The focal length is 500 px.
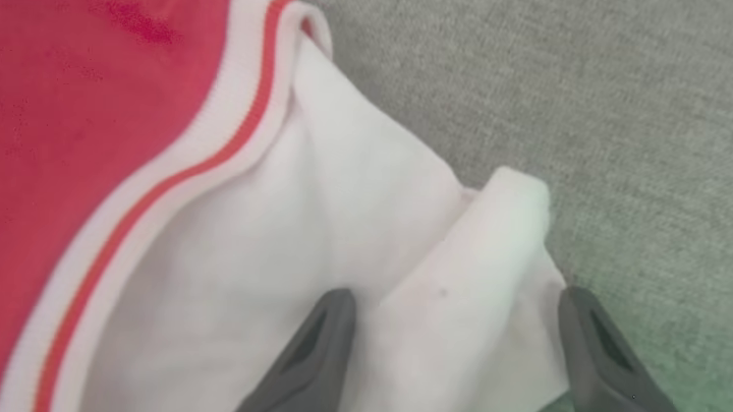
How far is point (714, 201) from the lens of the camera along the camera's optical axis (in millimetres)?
111

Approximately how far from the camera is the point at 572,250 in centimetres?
11.2

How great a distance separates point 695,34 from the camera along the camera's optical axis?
125 mm

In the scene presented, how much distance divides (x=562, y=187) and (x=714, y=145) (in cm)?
4.1

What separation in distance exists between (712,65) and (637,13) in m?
0.024

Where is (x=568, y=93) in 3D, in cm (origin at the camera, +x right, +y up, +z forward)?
(5.2, 2.9, 12.4)

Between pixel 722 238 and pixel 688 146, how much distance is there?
0.024 meters

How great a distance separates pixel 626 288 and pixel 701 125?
0.048m

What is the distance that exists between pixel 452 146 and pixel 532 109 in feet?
0.076

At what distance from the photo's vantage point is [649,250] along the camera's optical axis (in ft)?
0.360

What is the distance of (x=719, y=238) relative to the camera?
10.8 cm

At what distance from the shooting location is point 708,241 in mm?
109

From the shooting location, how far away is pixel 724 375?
3.94 inches

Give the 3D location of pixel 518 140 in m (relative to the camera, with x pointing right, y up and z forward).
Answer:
(0.038, 0.016, 0.122)

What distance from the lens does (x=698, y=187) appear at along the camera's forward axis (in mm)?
113

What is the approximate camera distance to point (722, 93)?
0.390ft

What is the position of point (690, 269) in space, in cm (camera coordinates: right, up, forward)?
(7.5, -1.5, 10.7)
